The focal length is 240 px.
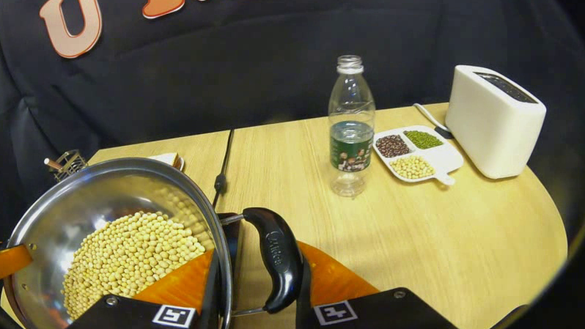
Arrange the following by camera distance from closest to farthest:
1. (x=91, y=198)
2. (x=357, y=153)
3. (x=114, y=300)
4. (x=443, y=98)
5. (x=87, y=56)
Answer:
(x=114, y=300)
(x=91, y=198)
(x=357, y=153)
(x=87, y=56)
(x=443, y=98)

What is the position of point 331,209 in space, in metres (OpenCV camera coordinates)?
(0.061, 0.078, 0.346)

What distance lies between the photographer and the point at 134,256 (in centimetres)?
17.0

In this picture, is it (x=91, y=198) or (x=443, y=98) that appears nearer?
(x=91, y=198)

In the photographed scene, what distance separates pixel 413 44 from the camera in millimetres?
511

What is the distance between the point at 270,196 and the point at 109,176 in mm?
246

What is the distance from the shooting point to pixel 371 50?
1.718 feet

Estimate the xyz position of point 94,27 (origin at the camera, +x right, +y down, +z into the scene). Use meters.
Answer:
(-0.476, -0.383, 0.320)

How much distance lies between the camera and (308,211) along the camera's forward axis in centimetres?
34.8

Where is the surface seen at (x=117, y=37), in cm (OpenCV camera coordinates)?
(-41.7, -35.1, 37.2)

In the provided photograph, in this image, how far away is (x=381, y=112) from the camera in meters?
0.565

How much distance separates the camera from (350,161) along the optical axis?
31.2 cm

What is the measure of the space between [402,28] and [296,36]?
11.90 inches

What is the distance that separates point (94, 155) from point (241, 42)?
58.6cm

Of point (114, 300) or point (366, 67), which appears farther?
point (366, 67)

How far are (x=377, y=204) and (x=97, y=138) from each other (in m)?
0.813

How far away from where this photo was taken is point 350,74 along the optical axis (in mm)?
247

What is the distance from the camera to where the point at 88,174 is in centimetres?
18.3

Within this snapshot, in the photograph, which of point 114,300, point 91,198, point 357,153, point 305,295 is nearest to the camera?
point 114,300

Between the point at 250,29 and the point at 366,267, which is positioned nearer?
the point at 366,267

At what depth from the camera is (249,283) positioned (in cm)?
25.0

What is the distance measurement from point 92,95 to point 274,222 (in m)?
0.695

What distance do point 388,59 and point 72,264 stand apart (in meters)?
0.782
